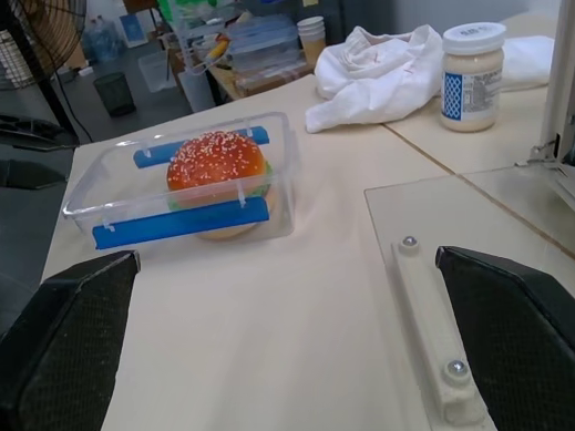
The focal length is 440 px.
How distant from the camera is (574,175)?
31.7 cm

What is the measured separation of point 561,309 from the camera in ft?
0.225

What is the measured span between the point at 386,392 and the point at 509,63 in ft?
1.464

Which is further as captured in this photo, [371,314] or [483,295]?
[371,314]

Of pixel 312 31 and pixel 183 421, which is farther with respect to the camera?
pixel 312 31

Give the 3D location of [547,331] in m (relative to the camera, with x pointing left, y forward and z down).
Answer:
(-0.039, 0.067, 0.018)

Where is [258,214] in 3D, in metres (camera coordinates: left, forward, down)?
(0.023, 0.348, -0.001)

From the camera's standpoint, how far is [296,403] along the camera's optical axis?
25.0 centimetres

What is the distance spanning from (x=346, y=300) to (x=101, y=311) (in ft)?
0.806

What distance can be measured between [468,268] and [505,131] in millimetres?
419

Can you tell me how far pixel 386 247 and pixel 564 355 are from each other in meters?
0.283

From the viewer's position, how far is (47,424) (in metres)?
0.059

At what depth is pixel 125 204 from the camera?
1.130ft

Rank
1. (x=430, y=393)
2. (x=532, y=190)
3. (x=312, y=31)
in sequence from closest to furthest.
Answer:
(x=430, y=393) < (x=532, y=190) < (x=312, y=31)

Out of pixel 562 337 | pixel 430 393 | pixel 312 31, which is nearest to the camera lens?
pixel 562 337

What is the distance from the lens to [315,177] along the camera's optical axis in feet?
1.482

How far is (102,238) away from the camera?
35.4 centimetres

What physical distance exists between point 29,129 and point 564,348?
1.323 ft

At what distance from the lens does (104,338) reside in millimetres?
78

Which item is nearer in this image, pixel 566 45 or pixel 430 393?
pixel 430 393

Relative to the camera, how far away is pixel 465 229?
34.2 cm

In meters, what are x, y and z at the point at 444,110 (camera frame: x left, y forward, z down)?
(-0.166, 0.472, -0.112)

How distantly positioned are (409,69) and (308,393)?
0.398 meters
